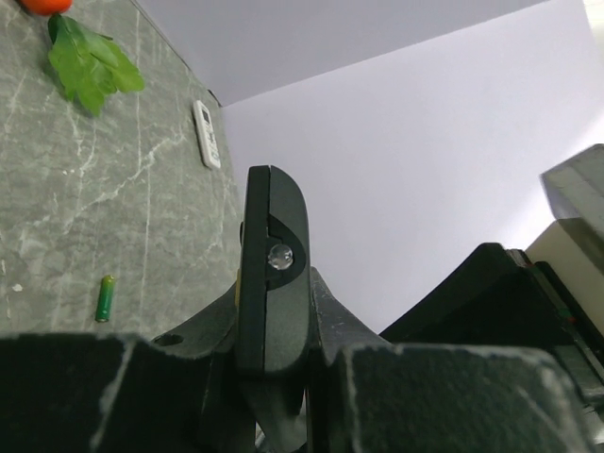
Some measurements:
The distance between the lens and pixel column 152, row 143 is 20 inches.
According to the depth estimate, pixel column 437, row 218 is 33 inches from the camera.
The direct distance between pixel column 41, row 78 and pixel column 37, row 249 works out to 7 inches.
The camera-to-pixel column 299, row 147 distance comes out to 36 inches.
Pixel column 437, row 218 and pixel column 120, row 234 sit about 26 inches from each other.
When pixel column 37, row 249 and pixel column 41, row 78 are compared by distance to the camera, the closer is pixel column 37, row 249.
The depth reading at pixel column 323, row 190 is 35 inches.
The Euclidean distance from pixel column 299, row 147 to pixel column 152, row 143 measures 18 inches.
